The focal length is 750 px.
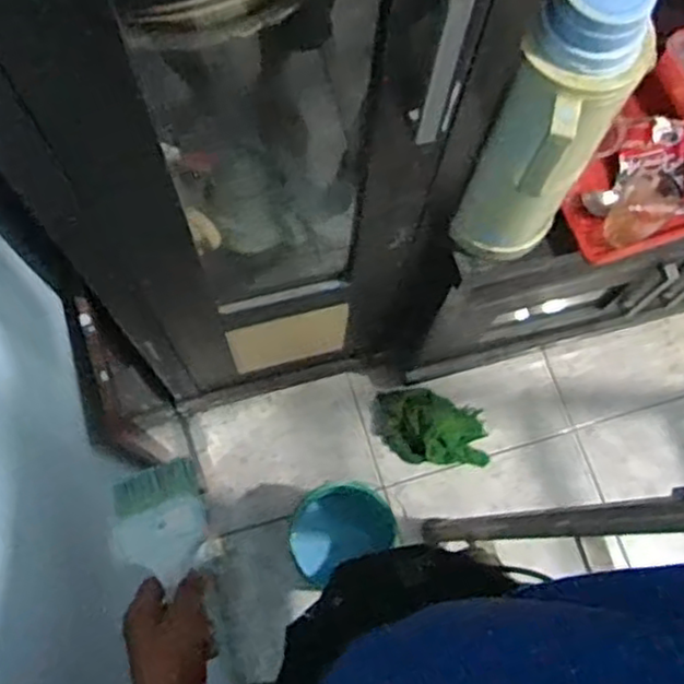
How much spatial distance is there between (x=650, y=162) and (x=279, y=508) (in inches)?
35.85

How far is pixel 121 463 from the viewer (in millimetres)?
901

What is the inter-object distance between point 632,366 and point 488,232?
2.585 feet

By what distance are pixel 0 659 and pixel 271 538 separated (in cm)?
98.5

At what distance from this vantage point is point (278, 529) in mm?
1467

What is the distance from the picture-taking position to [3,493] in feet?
1.886

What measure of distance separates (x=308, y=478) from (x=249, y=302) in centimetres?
54.6

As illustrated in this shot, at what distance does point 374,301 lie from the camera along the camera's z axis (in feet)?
3.528

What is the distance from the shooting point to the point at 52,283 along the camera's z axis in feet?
2.777

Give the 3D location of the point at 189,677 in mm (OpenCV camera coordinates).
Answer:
(-111, 245, 547)

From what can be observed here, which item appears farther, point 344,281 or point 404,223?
point 344,281

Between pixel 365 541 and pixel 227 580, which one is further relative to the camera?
pixel 227 580

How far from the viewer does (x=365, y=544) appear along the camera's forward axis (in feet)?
4.233

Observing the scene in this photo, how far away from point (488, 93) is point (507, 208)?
0.553 feet

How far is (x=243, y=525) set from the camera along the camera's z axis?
1.462 m

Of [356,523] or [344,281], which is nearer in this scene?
[344,281]

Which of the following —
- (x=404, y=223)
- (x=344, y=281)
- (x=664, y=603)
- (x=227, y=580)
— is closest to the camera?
(x=664, y=603)

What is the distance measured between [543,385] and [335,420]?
43.1 cm

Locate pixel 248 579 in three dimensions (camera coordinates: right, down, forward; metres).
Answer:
(-0.180, 0.458, 1.446)

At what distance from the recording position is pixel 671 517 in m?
0.803

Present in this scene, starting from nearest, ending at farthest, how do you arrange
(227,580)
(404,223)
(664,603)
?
(664,603) → (404,223) → (227,580)

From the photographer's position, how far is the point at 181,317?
101.4cm

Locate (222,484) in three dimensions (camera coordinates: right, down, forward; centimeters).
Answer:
(-23.6, 28.1, 147.5)
